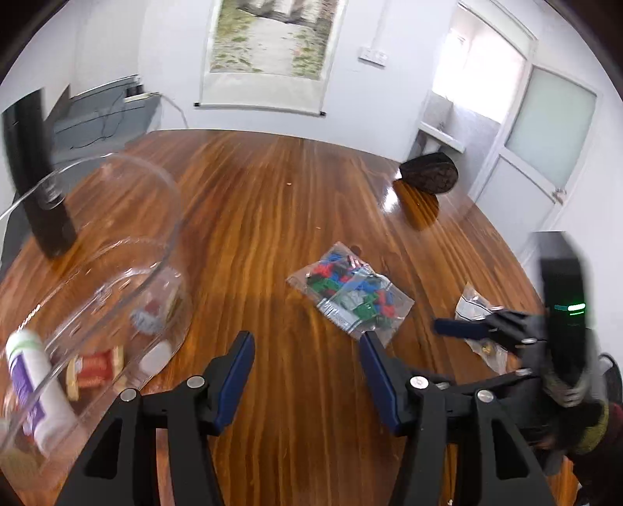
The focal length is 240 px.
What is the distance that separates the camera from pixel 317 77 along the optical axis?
102.6 centimetres

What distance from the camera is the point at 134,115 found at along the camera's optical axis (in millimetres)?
873

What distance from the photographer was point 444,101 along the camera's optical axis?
1.704 m

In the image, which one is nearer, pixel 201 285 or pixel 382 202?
pixel 201 285

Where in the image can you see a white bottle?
(30, 387)

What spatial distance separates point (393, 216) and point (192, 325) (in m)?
0.330

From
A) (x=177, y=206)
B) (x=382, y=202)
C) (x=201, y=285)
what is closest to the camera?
(x=201, y=285)

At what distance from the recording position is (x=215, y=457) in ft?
0.385

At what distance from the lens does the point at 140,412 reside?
0.180 ft

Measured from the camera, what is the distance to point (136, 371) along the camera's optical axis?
4.79 inches

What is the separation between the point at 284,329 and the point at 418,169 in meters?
0.440

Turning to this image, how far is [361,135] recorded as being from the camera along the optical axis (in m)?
1.310

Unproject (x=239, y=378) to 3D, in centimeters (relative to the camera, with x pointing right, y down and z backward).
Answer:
(-2.7, 4.3, -8.8)

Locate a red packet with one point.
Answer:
(95, 366)

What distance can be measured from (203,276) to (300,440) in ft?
0.553

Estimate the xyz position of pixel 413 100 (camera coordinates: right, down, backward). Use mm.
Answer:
(672, -1085, -1109)

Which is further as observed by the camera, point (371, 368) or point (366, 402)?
point (366, 402)

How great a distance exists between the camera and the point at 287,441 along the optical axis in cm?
13.7

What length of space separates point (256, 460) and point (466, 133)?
2.611 m
